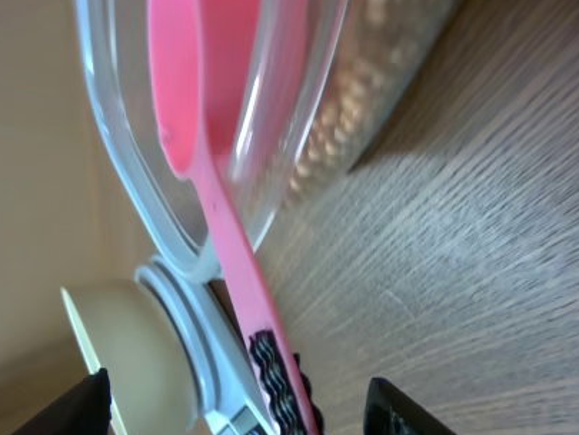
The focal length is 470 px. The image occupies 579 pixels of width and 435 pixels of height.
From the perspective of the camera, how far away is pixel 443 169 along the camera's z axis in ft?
0.503

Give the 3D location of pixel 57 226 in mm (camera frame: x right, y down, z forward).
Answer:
(-383, 15, 727)

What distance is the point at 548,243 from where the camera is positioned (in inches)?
5.26

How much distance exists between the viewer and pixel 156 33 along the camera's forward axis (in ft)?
0.525

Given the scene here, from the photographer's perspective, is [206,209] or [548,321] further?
[548,321]

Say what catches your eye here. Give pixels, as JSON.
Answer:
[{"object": "clear tub", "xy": [133, 165]}]

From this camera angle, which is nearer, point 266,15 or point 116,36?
point 266,15

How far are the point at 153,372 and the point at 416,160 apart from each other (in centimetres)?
24.6

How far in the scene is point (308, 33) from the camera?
0.261 feet

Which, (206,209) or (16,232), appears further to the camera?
(16,232)

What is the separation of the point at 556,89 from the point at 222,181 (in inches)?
3.30

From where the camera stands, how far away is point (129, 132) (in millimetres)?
198

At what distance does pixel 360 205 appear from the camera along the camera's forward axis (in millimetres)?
192

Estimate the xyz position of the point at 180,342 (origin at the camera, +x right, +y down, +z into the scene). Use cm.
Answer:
(-8.4, 9.7, 34.9)

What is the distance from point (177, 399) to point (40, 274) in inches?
23.55

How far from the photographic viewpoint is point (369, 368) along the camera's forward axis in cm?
22.3

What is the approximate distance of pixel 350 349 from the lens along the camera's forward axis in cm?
23.2

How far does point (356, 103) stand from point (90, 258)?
832 millimetres
